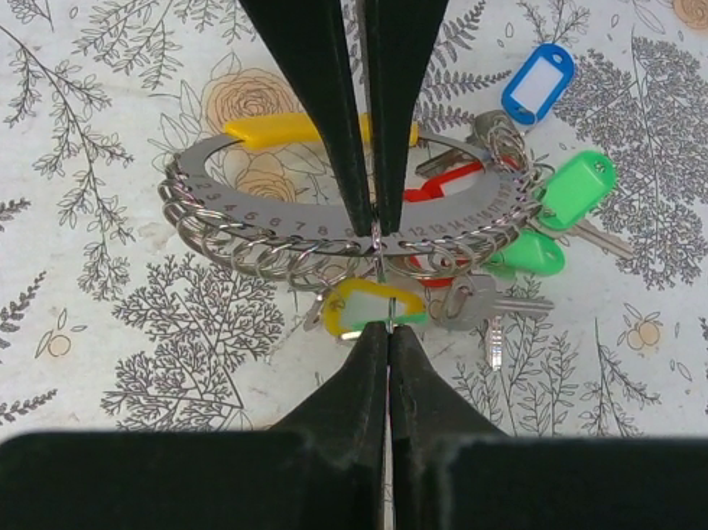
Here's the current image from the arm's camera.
### The small green-tagged key at [578, 187] is not as close as the small metal key at [471, 302] to which side edge of the photo, left or right? Answer in JSON.
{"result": "left"}

### If you extend the line from the small metal key at [471, 302] through the small green-tagged key at [578, 187] beyond the small green-tagged key at [578, 187], does it keep heading left or right horizontally? Answer in JSON.
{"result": "right"}

### To move the blue-tagged key at [539, 83] toward the middle of the image, do I slide it left or right? Answer in JSON.
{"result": "left"}

### If objects were handed over in order from the top of the image to the bottom, which of the small green-tagged key at [578, 187] or the blue-tagged key at [539, 83] would be handed over last? Answer in JSON.
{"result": "the small green-tagged key"}

### Were the photo printed and hung upside down on a wall, which of the small green-tagged key at [578, 187] or the blue-tagged key at [539, 83] would be seen nearer the ceiling? Answer in JSON.
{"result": "the small green-tagged key"}

